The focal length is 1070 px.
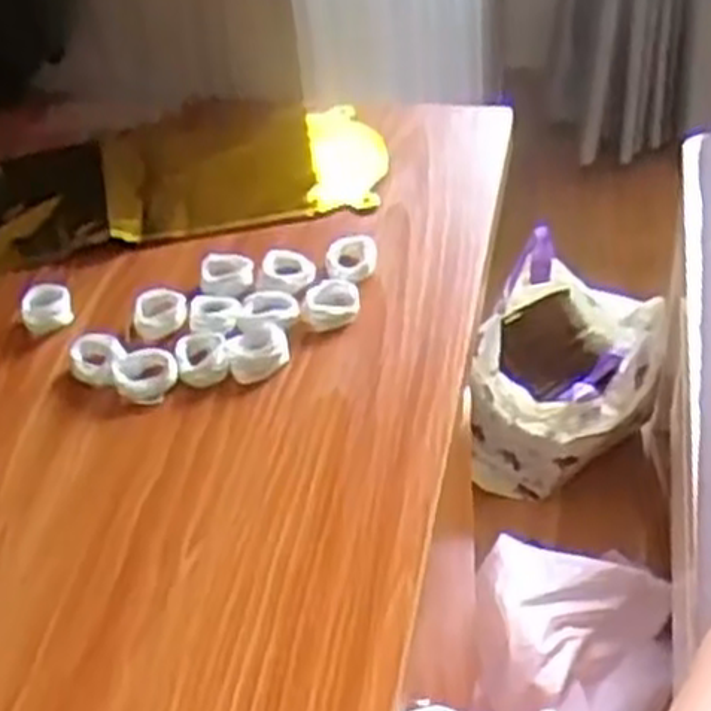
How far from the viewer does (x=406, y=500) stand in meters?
0.467

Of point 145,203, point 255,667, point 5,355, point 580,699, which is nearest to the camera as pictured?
point 255,667

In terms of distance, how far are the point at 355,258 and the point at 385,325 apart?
5.1cm

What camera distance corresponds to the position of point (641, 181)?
206.1 cm

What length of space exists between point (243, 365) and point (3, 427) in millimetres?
115

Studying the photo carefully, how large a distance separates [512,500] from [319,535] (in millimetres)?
1011

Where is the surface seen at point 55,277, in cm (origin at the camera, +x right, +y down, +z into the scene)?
(-15.8, -3.9, 59.0)

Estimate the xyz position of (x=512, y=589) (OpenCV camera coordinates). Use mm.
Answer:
(173, 258, 1158)

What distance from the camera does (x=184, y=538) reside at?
0.449 m

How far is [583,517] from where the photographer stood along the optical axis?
1.473 meters

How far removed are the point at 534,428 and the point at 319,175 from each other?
715mm

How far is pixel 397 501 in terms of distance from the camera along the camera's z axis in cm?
46.7

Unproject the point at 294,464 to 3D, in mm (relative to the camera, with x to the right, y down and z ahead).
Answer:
(-28, 50, 488)

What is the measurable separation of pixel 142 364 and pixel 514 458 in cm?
93.1

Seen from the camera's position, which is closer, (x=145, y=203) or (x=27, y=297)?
(x=27, y=297)

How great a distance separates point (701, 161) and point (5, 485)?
3.090 ft

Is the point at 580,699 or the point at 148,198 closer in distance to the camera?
the point at 148,198

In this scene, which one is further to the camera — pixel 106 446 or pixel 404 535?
pixel 106 446

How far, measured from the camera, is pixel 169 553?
1.445ft

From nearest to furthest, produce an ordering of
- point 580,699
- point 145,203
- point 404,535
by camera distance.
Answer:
1. point 404,535
2. point 145,203
3. point 580,699

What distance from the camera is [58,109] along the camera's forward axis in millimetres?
733

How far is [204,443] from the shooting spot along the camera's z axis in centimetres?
50.6

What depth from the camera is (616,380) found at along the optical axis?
1.270m
